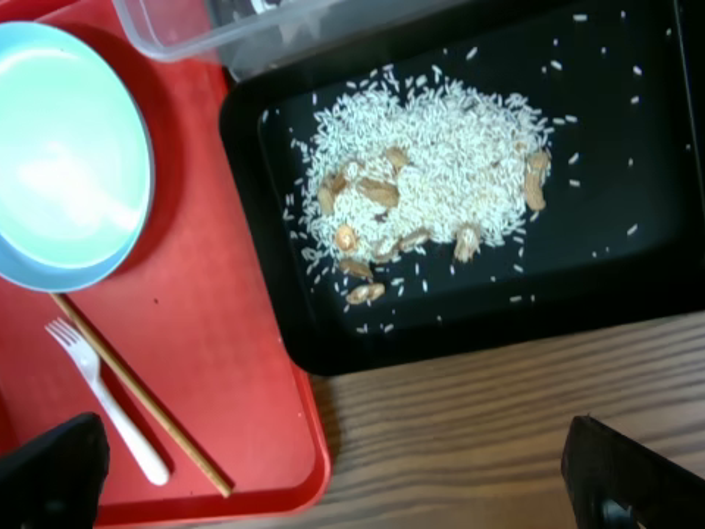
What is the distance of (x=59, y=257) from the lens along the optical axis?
35.4 centimetres

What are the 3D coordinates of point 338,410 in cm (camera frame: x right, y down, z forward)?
(-1.1, 10.7, 35.0)

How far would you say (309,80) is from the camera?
0.951 ft

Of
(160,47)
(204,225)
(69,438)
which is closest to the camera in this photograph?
(69,438)

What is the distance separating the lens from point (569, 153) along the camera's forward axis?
28.4 centimetres

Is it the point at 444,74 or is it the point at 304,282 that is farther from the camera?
the point at 304,282

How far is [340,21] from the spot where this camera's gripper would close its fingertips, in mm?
211

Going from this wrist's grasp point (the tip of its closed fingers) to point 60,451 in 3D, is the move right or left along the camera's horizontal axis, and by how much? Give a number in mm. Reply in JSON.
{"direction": "left", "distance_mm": 45}

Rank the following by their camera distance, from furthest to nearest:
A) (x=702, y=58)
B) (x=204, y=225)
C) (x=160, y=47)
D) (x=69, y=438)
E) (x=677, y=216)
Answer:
(x=204, y=225) → (x=677, y=216) → (x=702, y=58) → (x=160, y=47) → (x=69, y=438)

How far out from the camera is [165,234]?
341 mm

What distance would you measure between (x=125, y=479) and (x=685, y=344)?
43.3cm

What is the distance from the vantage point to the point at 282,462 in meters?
0.366

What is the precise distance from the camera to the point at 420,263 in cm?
31.3

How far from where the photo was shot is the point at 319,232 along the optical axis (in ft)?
1.049

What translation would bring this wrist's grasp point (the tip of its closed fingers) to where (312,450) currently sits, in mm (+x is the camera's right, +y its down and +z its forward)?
(-27, 106, 264)

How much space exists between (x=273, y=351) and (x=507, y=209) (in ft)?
0.616

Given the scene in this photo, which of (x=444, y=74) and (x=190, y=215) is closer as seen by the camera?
(x=444, y=74)

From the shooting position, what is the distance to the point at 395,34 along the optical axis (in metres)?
0.263

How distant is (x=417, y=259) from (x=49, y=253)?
0.915ft

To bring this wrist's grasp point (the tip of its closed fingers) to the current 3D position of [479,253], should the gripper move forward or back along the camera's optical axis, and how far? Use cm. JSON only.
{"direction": "forward", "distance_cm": 21.1}

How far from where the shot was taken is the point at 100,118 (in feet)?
1.073

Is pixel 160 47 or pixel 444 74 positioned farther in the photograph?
pixel 444 74

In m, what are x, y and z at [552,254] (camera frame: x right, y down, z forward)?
(0.124, -0.006, 0.299)

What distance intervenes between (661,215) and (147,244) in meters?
0.339

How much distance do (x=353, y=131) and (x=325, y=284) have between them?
0.103m

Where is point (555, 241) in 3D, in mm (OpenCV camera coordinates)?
(125, -14, 297)
